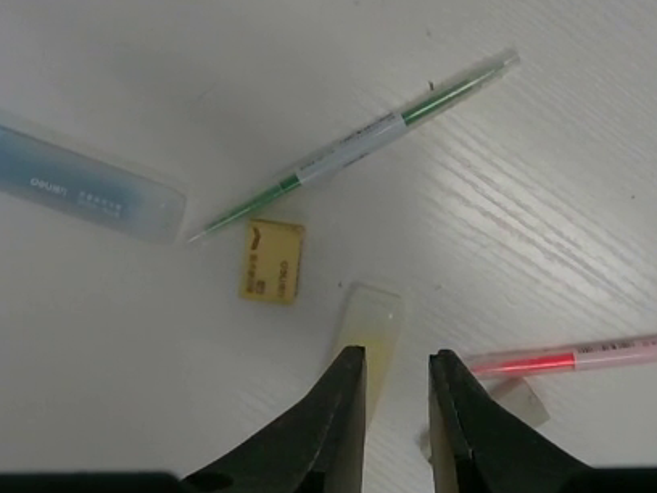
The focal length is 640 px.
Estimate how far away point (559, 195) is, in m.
0.264
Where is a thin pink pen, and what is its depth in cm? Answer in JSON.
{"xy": [644, 350], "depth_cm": 27.1}
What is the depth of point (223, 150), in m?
0.259
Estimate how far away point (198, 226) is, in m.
0.264
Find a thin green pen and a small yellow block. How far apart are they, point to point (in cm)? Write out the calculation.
Thin green pen: at (387, 129), depth ≈ 25.6 cm
Small yellow block: at (272, 245), depth ≈ 25.4 cm
Offset in the image plane ≈ 6.6 cm
Depth offset = 25.6 - 25.4 = 0.2 cm
Total distance = √(offset in the image plane² + depth offset²) = √(6.6² + 0.2²) = 6.6 cm
